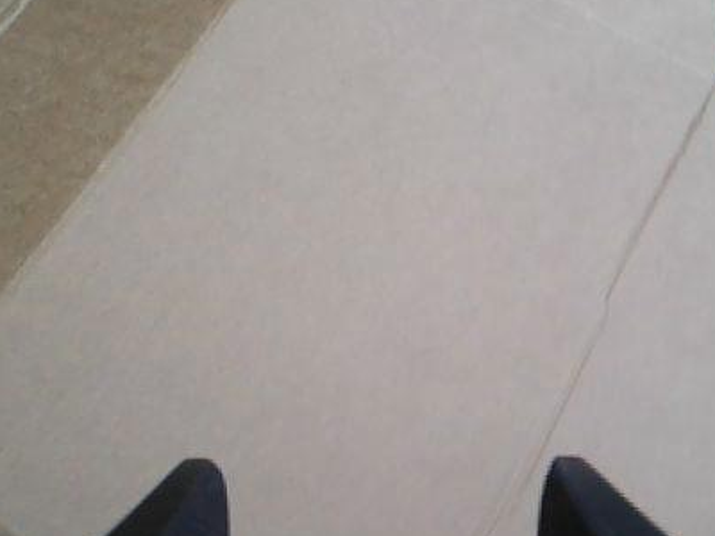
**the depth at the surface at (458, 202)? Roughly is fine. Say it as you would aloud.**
three hundred forty-four millimetres

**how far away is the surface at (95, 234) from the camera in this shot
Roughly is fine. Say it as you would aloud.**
three hundred forty-one millimetres

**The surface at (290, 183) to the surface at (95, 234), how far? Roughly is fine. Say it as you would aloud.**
seventy-seven millimetres

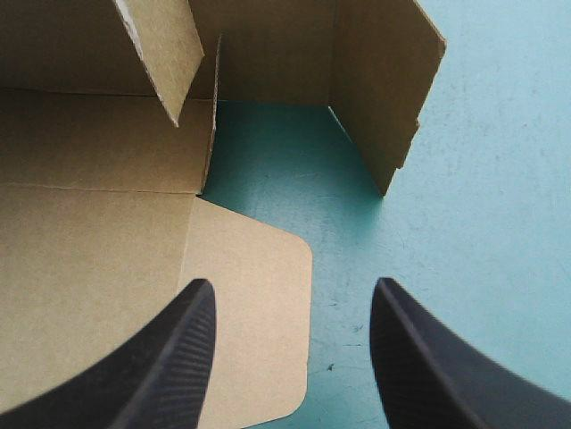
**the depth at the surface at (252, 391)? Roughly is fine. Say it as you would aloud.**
two hundred ninety-eight millimetres

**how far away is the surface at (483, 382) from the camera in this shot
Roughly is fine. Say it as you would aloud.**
seventy-two millimetres

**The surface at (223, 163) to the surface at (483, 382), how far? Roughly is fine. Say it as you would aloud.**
three hundred twenty millimetres

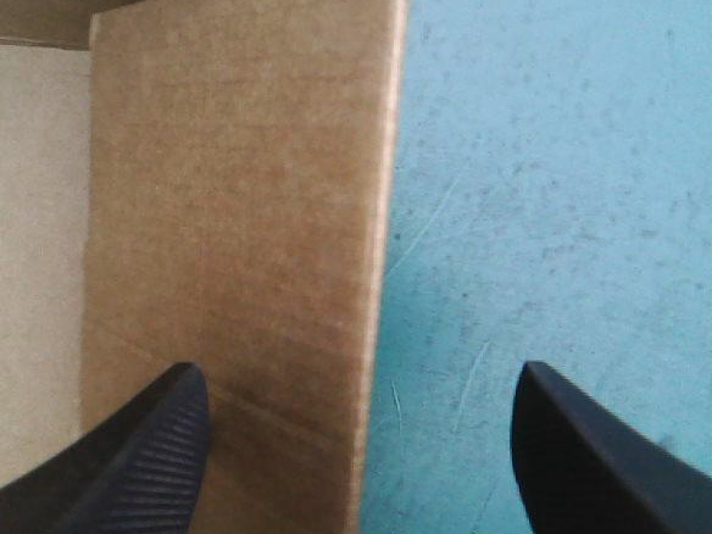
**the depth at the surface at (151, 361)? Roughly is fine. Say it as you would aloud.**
one hundred fifty-four millimetres

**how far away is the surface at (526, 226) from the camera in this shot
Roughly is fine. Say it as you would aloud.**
two hundred twelve millimetres

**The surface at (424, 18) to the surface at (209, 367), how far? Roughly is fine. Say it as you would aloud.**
one hundred forty-three millimetres

